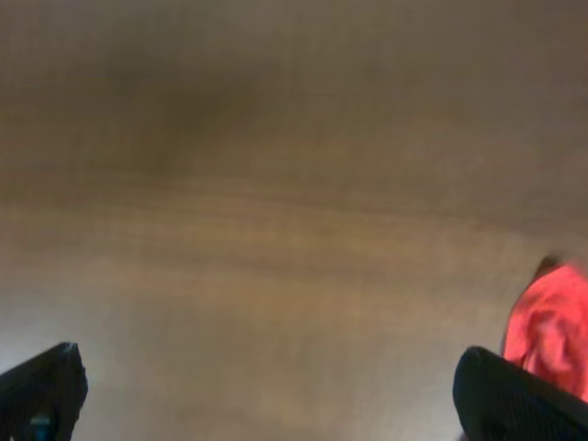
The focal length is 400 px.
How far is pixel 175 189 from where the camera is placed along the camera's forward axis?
0.405 metres

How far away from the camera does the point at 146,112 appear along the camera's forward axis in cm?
43.3

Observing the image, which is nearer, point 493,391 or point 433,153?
point 493,391

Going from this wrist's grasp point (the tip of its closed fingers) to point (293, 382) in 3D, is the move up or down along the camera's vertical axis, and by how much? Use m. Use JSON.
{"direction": "down", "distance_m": 0.107}

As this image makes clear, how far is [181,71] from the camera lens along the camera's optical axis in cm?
43.9

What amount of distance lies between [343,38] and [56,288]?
0.398 m

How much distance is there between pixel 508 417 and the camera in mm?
78

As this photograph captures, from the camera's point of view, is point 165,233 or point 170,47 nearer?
point 165,233

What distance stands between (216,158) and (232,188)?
1.49 inches

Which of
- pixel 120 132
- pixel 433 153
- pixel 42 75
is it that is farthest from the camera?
pixel 42 75

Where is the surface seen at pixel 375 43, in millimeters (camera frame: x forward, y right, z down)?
(416, 84, -184)

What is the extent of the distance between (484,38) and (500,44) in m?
0.016

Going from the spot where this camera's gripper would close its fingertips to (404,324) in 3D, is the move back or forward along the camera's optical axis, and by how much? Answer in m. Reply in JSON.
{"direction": "forward", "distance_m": 0.252}

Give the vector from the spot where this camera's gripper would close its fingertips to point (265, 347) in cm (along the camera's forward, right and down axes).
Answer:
(26.1, -2.0, 7.9)

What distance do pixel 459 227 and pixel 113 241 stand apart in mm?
336

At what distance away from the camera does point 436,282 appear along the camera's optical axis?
352 millimetres

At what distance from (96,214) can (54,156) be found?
0.096 metres

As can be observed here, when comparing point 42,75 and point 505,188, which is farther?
point 42,75

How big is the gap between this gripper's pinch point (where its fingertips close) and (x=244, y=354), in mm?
279

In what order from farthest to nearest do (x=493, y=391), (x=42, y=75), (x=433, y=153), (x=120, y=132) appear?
(x=42, y=75) → (x=120, y=132) → (x=433, y=153) → (x=493, y=391)

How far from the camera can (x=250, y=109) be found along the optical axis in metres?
0.416

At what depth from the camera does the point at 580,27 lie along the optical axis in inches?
15.39

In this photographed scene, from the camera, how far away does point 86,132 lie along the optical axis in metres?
0.436

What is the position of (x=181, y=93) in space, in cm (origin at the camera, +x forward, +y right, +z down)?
(43.2, -12.4, -14.0)

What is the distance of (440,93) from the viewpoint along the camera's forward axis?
39.3 centimetres

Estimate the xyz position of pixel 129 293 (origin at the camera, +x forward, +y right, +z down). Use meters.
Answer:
(0.384, -0.163, 0.072)
